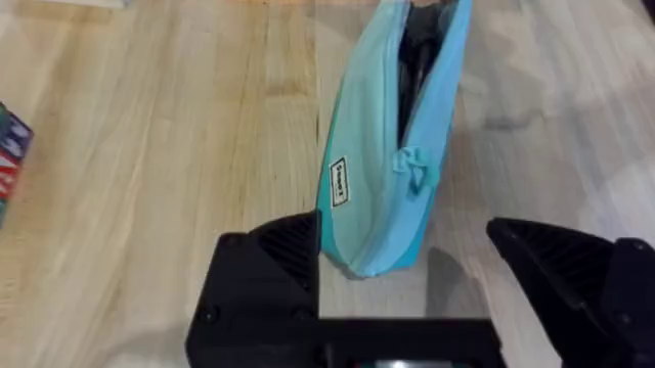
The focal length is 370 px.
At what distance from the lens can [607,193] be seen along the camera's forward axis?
12.53 inches

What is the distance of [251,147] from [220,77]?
3.06 inches

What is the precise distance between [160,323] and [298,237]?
165 mm

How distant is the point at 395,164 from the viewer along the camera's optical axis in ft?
0.679

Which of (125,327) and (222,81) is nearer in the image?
(125,327)

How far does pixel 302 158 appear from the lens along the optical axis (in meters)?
0.308

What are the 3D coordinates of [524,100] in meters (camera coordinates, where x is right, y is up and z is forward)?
(0.188, 0.082, 0.352)

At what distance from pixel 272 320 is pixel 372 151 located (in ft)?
0.439

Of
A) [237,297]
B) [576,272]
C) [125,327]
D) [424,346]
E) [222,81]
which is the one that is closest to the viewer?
[424,346]

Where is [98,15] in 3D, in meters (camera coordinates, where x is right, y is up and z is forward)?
(-0.212, 0.162, 0.350)

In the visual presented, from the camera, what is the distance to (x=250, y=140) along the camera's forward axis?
31.1 cm

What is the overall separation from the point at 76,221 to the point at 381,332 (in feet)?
0.875

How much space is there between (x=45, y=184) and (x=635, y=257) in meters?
0.355

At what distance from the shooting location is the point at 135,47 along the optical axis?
33.9 centimetres

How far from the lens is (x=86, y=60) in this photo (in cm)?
32.9

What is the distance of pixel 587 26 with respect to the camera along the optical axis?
403mm

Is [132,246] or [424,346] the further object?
[132,246]

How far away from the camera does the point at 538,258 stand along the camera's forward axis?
14.6 centimetres

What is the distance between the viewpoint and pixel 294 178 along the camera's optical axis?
301 mm

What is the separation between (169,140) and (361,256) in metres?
0.185

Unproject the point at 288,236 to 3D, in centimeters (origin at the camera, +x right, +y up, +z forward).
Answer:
(-1.4, -1.9, 14.5)

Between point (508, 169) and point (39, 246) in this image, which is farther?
point (508, 169)

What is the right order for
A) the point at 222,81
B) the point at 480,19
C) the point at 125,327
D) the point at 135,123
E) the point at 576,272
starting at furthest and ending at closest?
the point at 480,19 > the point at 222,81 > the point at 135,123 > the point at 125,327 > the point at 576,272
